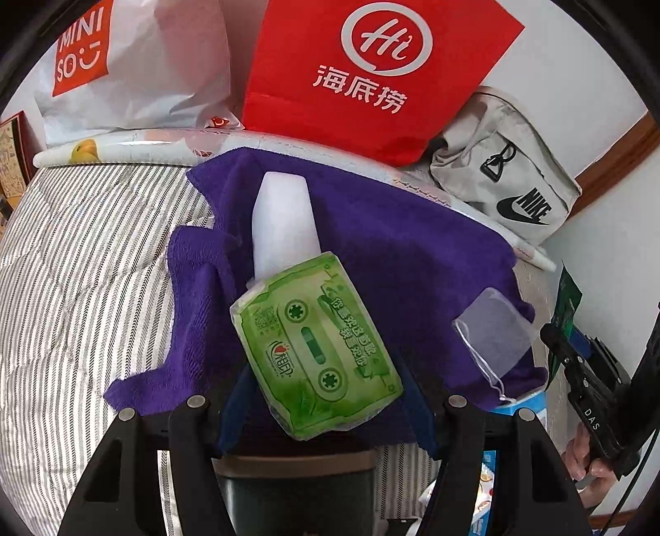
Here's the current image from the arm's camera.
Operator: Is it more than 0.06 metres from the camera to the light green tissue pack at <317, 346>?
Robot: yes
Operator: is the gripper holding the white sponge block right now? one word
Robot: No
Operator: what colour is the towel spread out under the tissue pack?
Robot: Dark purple
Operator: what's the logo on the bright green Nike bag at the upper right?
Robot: The Nike bag is off-white rather than green, and it has a black swoosh with the word NIKE.
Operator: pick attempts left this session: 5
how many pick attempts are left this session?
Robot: There are 5 pick attempts left this session.
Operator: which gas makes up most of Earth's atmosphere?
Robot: Nitrogen
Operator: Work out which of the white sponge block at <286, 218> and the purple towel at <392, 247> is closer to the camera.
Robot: white sponge block
